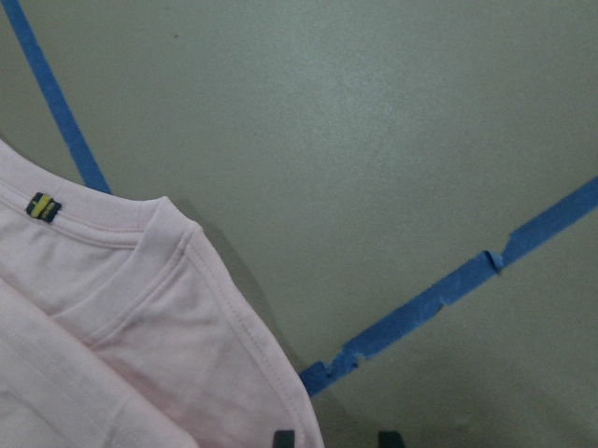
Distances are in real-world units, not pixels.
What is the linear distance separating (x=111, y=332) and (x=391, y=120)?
0.512ft

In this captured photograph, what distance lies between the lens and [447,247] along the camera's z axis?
0.174 m

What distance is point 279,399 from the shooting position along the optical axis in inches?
6.57

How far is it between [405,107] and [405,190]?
1.60 inches

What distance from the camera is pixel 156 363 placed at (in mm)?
181

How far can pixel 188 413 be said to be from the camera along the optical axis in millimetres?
173

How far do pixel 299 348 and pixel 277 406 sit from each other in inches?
0.91

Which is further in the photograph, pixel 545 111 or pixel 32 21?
pixel 32 21

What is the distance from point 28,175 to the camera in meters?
0.223

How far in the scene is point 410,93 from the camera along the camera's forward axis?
198 millimetres

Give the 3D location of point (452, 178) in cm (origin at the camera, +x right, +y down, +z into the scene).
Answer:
(6.4, -1.9, 18.3)

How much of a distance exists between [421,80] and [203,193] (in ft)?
0.374

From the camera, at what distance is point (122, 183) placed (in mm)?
213

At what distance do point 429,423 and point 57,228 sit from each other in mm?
187

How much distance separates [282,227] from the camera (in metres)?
0.190

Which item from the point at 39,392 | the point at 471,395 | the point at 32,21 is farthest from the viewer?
the point at 32,21

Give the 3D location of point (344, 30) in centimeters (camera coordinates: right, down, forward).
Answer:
(2.2, -9.6, 21.6)

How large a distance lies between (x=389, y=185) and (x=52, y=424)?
174mm

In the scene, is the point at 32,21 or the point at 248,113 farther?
the point at 32,21

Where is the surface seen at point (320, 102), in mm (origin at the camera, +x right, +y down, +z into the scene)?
(9, -57, 206)

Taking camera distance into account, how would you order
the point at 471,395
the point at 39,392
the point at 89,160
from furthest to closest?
the point at 89,160
the point at 39,392
the point at 471,395

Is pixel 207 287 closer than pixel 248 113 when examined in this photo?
Yes

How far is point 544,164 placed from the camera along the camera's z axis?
0.582 ft
